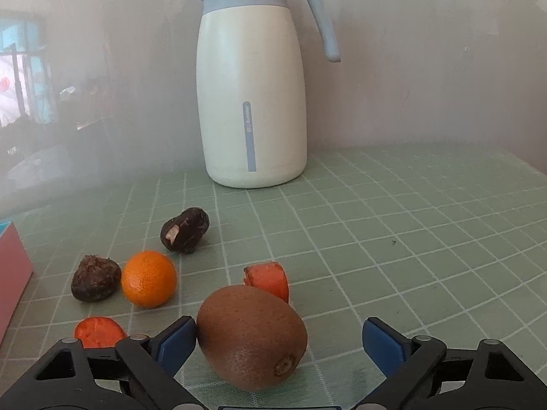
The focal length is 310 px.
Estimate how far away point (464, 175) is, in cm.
36.2
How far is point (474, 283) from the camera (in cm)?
19.4
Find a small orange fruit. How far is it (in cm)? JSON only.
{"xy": [149, 273], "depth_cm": 18.1}
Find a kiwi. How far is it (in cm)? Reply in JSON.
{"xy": [253, 339], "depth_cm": 12.7}
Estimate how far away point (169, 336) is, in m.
0.109
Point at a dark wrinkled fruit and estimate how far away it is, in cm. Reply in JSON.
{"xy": [96, 279], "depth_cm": 19.0}
